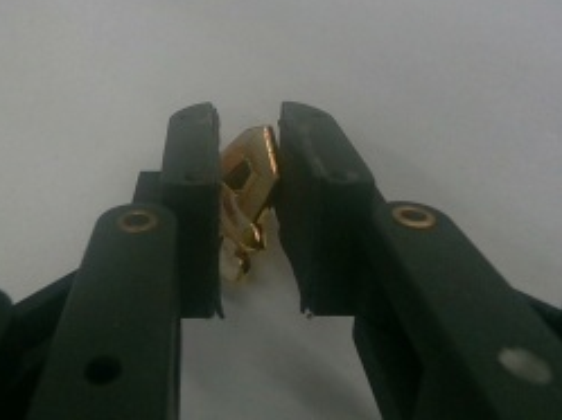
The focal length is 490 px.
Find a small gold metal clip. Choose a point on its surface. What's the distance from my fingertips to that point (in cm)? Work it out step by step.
Where the fingertips would meet: pixel (249, 186), depth ≈ 11.2 cm
Small gold metal clip: pixel (249, 165), depth ≈ 10.2 cm
Forward = object depth - fingertip depth = 10.2 - 11.2 = -1.0 cm
Right of the fingertips ≈ -0.1 cm
Down from the fingertips ≈ -0.5 cm
Straight-line distance = sqrt(forward^2 + right^2 + down^2) = sqrt((-1.0)^2 + (-0.1)^2 + (-0.5)^2) = 1.1 cm
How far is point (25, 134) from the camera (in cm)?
13.5
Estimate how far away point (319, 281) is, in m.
0.08
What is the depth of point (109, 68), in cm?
14.4
